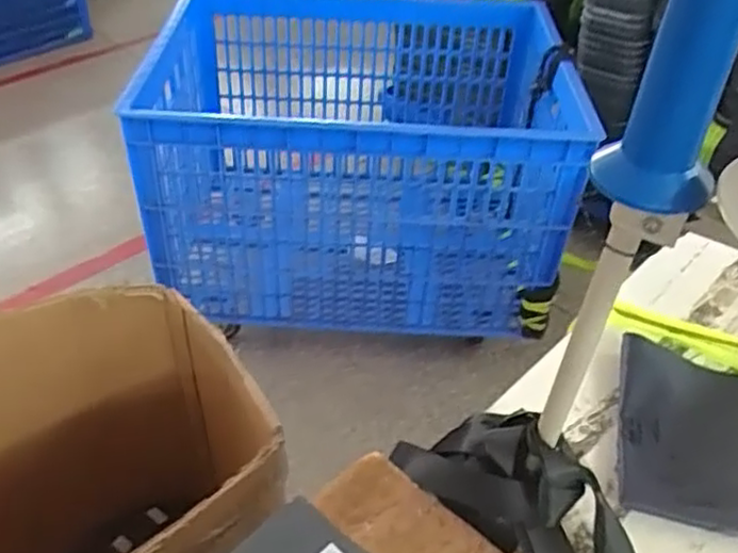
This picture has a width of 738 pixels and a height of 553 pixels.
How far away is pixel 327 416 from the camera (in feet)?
5.642

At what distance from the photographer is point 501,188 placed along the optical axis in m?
1.350

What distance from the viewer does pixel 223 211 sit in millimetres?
1497

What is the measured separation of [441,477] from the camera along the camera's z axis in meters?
0.550

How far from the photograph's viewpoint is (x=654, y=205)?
0.351 metres

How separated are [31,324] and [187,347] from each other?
0.196 meters

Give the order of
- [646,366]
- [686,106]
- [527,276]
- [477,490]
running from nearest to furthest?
[686,106], [477,490], [646,366], [527,276]

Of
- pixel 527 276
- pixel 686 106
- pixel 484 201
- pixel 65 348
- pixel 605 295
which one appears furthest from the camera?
pixel 527 276

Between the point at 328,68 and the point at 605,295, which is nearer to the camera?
the point at 605,295

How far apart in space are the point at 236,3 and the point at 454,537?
5.302 ft

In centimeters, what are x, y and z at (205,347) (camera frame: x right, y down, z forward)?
(-20.6, 8.9, 91.3)

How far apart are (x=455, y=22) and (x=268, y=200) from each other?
682 millimetres

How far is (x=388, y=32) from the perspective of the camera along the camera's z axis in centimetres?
176.5

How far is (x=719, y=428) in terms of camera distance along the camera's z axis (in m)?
0.610

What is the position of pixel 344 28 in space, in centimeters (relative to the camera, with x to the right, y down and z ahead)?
(-5.9, -59.6, 173.2)

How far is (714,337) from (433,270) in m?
0.848

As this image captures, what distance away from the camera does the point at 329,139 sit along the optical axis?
50.32 inches

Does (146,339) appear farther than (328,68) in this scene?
No

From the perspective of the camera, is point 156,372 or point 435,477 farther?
point 156,372

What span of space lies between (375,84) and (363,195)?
0.564 m

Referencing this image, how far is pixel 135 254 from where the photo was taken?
213.7 centimetres

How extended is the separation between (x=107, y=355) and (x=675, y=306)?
27.58 inches

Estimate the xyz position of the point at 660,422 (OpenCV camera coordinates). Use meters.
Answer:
(0.235, 0.117, 0.602)
